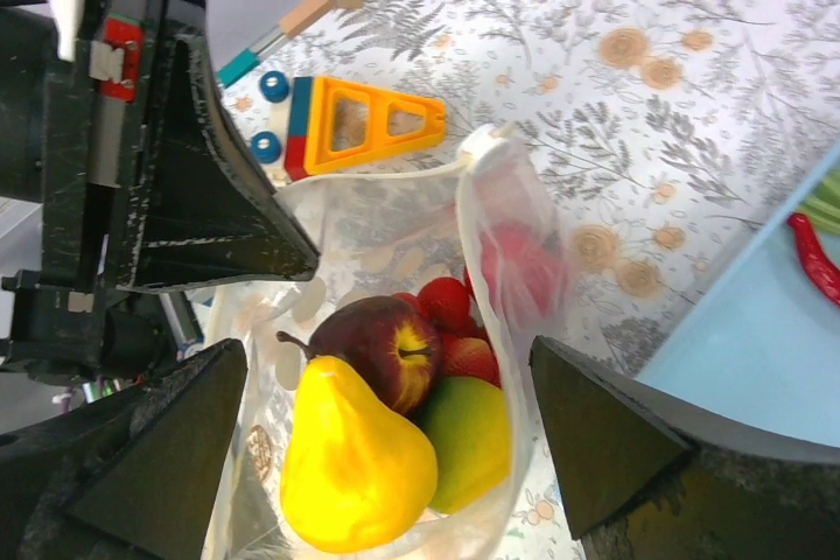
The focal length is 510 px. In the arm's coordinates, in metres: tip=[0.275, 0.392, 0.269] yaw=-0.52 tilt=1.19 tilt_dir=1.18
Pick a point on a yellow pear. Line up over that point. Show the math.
Yellow pear: pixel (358, 467)
Going straight down, the gripper lands at: (467, 389)
Gap right in the picture ≈ -0.036 m
Gap up in the picture ≈ -0.037 m
Picture right, in the arm's axes = (cos(yaw), sin(yaw)) = (cos(-0.52), sin(-0.52)) = (0.868, -0.497)
Picture up, in the arm's axes = (-sin(yaw), cos(yaw)) = (0.497, 0.868)
Move = gap right · picture right + gap up · picture up = -0.036 · (0.868, -0.497) + (-0.037) · (0.497, 0.868) = (-0.050, -0.014) m
Target = tip + move = (0.275, 0.392) + (-0.050, -0.014) = (0.225, 0.378) m
Length of the move = √((-0.050)² + (-0.014)²) = 0.052 m
Lined up to begin with (within 0.02 m)? 0.052 ≥ 0.02, so no
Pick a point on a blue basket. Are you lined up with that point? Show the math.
Blue basket: pixel (768, 358)
Going straight down, the gripper lands at: (467, 389)
Gap right in the picture ≈ 0.184 m
Gap up in the picture ≈ 0.025 m
Picture right, in the arm's axes = (cos(yaw), sin(yaw)) = (cos(-0.52), sin(-0.52)) = (0.868, -0.497)
Picture up, in the arm's axes = (-sin(yaw), cos(yaw)) = (0.497, 0.868)
Move = gap right · picture right + gap up · picture up = 0.184 · (0.868, -0.497) + 0.025 · (0.497, 0.868) = (0.172, -0.070) m
Target = tip + move = (0.275, 0.392) + (0.172, -0.070) = (0.447, 0.322) m
Length of the move = √(0.172² + (-0.070)²) = 0.186 m
Lined up (within 0.02 m)? 0.186 ≥ 0.02, so no
